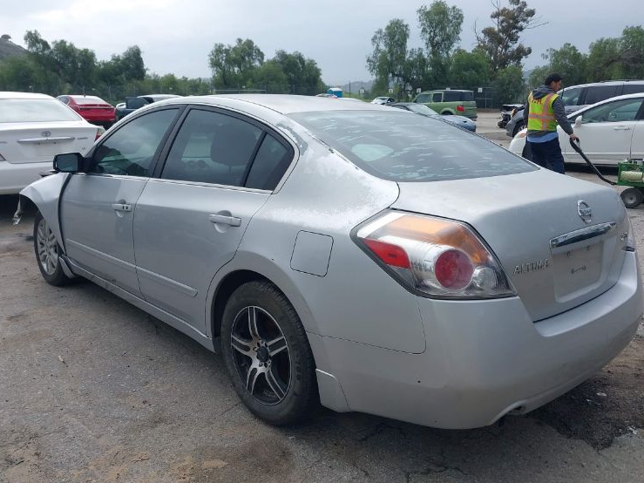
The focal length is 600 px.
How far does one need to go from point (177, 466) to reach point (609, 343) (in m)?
2.00

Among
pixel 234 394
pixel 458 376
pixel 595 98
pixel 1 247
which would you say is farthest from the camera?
pixel 595 98

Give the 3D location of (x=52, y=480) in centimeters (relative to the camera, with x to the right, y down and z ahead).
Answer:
(-117, 104, 257)

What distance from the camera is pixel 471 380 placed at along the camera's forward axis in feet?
7.13

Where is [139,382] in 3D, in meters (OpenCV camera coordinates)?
(-1.06, 0.82, 3.48)

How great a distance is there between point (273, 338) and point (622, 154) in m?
10.0

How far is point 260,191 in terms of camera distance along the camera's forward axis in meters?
2.97

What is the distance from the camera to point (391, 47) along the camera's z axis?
210ft

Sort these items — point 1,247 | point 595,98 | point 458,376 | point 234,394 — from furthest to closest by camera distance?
point 595,98 → point 1,247 → point 234,394 → point 458,376

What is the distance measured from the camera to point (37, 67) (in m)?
53.3

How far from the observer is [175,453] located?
9.05ft

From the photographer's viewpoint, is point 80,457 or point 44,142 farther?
point 44,142

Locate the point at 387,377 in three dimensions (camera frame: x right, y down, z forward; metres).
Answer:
(0.26, 0.53, 2.34)

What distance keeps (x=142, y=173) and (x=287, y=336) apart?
1752 mm

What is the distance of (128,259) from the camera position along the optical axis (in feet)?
12.6

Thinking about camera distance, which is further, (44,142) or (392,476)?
(44,142)

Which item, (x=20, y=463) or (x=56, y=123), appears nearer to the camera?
(x=20, y=463)

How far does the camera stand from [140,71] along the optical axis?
6135cm

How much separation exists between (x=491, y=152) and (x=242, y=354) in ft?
5.86

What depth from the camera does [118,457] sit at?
2.73 metres

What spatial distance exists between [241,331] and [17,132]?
571 centimetres

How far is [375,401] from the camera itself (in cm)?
243

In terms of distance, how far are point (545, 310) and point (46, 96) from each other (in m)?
8.60
